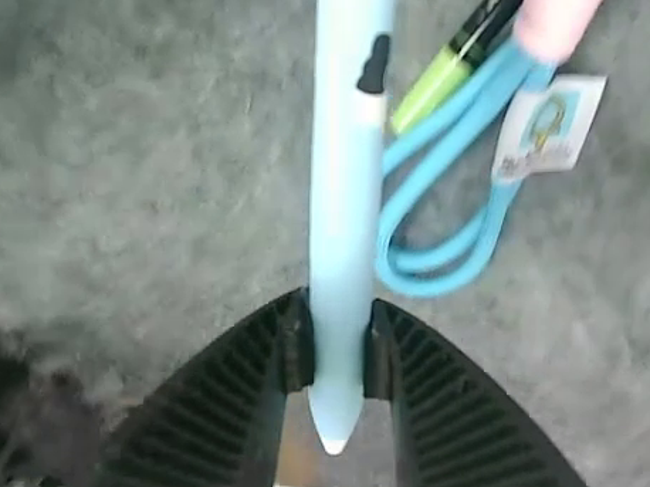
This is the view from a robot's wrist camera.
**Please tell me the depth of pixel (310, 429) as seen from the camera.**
0.241 metres

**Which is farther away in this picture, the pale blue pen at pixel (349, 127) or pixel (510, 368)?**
pixel (510, 368)

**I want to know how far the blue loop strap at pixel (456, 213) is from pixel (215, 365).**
0.104 metres

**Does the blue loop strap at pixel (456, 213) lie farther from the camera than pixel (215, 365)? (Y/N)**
Y

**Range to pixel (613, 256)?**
0.190 metres

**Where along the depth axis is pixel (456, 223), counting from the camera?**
0.192 metres

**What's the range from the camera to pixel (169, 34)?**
0.173 metres

